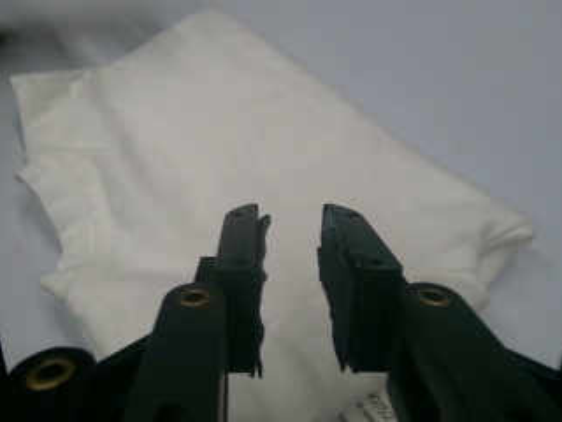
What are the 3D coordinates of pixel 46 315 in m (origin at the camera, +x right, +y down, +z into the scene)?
(-0.107, 0.048, 0.167)

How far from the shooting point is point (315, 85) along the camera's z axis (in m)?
0.256

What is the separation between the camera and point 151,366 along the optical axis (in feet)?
0.175

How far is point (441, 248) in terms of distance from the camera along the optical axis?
172 mm

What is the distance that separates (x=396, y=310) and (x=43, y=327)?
0.526ft

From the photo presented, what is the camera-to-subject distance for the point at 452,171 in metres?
0.203

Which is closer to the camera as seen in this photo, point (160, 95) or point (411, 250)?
point (411, 250)

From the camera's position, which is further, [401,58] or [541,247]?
[401,58]

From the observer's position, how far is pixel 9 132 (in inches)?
9.83

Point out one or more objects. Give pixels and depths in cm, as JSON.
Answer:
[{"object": "small printed label", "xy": [369, 405], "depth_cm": 12.6}]

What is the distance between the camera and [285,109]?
242 millimetres

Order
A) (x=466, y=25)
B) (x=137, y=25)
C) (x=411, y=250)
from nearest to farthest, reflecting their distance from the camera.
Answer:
(x=411, y=250) → (x=466, y=25) → (x=137, y=25)

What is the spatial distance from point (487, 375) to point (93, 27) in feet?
1.289

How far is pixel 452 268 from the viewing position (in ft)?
0.543

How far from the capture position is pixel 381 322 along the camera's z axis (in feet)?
0.245

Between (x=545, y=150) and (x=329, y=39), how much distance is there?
16.2cm

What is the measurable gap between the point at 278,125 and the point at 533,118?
0.146 m

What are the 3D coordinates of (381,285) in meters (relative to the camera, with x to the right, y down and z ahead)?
(0.019, 0.014, 0.075)
